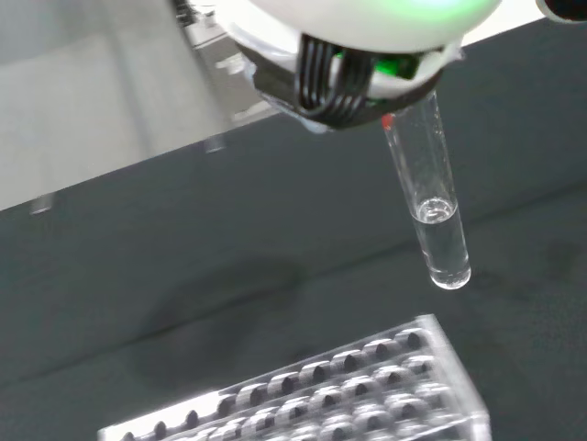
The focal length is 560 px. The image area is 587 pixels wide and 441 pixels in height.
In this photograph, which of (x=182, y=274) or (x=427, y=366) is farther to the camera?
(x=182, y=274)

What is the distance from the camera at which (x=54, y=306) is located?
0.62 metres

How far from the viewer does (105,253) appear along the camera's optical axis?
2.202 ft

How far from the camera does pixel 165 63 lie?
154.0 centimetres

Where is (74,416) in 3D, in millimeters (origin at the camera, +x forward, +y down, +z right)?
(508, 176, -199)

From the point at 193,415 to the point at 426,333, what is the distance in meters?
0.17

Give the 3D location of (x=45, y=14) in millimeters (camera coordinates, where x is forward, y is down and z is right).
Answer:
(1420, -521, -629)

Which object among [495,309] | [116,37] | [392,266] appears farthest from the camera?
[116,37]

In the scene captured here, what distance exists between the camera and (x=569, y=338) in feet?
1.45

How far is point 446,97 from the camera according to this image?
73.1 centimetres

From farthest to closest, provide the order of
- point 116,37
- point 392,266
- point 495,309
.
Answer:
point 116,37 > point 392,266 > point 495,309

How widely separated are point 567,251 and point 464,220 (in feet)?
0.32

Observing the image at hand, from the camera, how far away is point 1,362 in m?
0.58

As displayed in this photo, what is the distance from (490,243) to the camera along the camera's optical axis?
0.53m

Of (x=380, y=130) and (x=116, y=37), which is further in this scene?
(x=116, y=37)

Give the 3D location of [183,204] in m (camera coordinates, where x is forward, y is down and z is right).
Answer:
(0.705, -0.021, -0.141)

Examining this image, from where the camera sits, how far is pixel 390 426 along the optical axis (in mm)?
386

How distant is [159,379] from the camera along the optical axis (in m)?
0.52

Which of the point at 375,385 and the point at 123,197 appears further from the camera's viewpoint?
the point at 123,197

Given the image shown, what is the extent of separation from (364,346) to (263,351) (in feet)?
0.44

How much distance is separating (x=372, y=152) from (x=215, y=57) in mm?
1548

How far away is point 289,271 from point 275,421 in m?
0.20

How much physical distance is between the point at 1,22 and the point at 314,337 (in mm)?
1311
